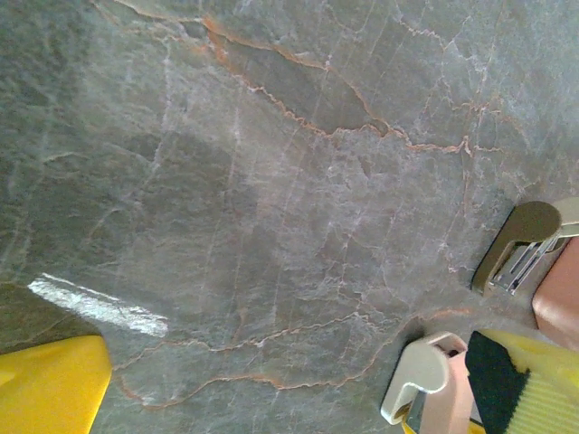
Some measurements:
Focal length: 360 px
<question>Out of the point at (281,208) and the point at (369,186), which one is the farther away?
a: the point at (369,186)
b: the point at (281,208)</question>
<answer>a</answer>
<question>Which has the larger distance to the camera, the point at (63,110) or the point at (292,227)?
a: the point at (63,110)
b: the point at (292,227)</question>
<answer>b</answer>
<question>What's the camera's distance to the point at (140,396)?
a: 19.8 cm
b: 10.5 cm</question>
<answer>b</answer>
<question>distance from camera to the point at (439,157)?
a: 4.3 cm
b: 15.0 cm
c: 2.3 cm
d: 8.1 cm</question>
<answer>b</answer>
<question>So how far away from us is the point at (400,272) in this picture?
a: 16.6 cm
b: 8.6 cm</question>
<answer>a</answer>
<question>For the log: distance between the point at (140,396) and the point at (292,227)?
a: 4.9 cm
b: 13.6 cm
c: 9.6 cm
d: 6.8 cm</question>
<answer>d</answer>
<question>How much distance lies between the point at (400,272) and the point at (63,110), point to point?
a: 14.5 cm
b: 6.7 cm
c: 9.9 cm
d: 4.6 cm</question>
<answer>a</answer>
